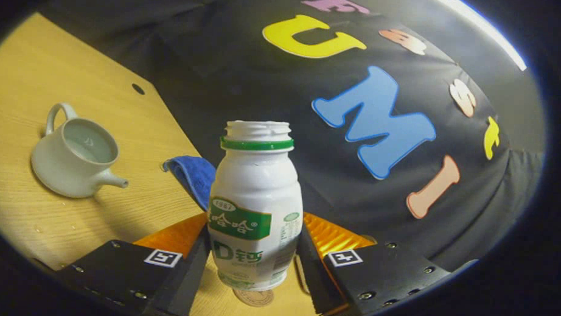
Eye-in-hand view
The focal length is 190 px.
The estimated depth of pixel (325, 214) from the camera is 513 millimeters.
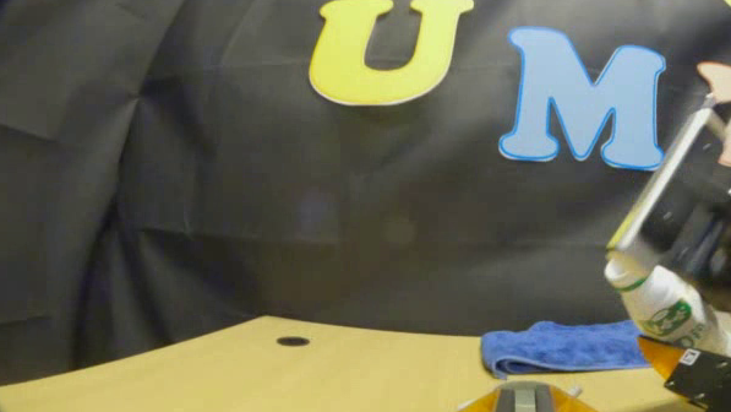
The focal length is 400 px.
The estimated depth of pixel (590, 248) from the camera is 640 millimeters.
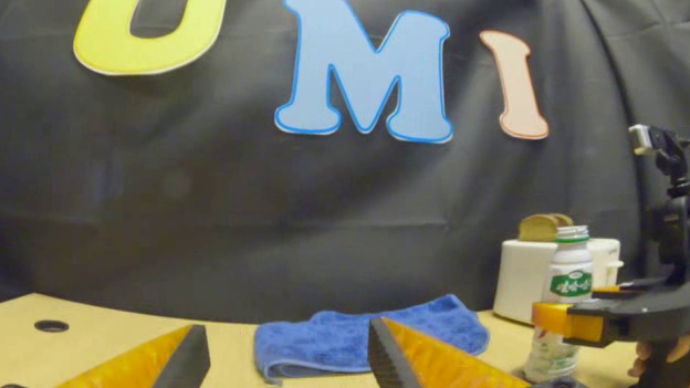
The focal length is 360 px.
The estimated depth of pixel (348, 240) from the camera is 611 millimeters.
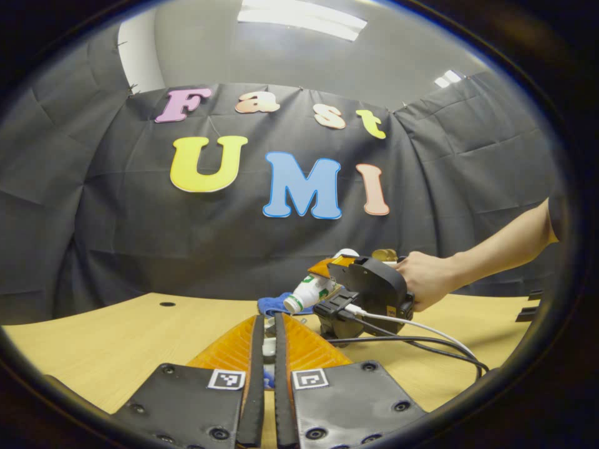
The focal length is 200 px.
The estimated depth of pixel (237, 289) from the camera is 718 millimeters.
